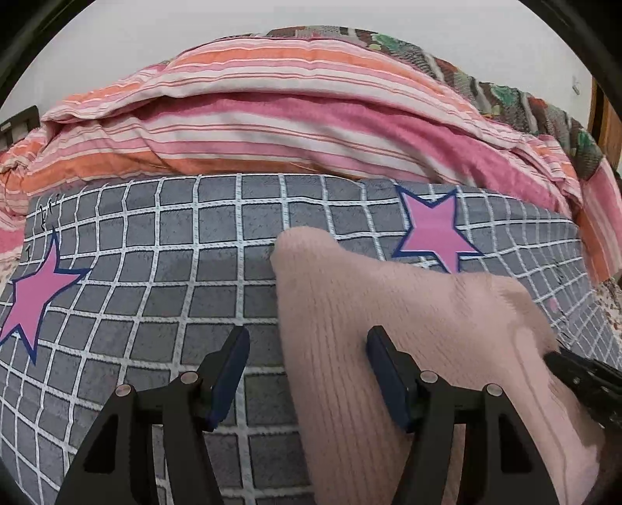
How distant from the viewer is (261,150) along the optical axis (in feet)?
0.732

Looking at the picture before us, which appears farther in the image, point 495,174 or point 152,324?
point 495,174

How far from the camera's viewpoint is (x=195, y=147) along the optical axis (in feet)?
0.695

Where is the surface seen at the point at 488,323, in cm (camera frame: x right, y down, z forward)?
(12.0, 3.6, 12.3)

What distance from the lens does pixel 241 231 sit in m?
0.207

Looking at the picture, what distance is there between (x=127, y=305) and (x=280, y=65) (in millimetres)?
275

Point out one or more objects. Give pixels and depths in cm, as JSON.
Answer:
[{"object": "grey bedspread", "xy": [155, 272], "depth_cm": 18.5}, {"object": "pale pink ribbed knit garment", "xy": [408, 330], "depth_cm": 12.0}]

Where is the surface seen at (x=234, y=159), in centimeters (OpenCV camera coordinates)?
(-7.7, -11.7, 22.5)

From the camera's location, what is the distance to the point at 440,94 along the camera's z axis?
215 millimetres

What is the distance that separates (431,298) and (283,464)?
0.436 feet

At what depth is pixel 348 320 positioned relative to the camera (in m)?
0.122

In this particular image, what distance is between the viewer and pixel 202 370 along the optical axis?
7.8 cm

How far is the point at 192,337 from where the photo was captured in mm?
147

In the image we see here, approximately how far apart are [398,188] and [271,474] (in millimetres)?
275

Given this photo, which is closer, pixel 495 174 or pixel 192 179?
pixel 192 179

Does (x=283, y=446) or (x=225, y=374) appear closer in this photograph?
(x=225, y=374)

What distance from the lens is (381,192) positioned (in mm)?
240

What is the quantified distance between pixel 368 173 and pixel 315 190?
0.069m
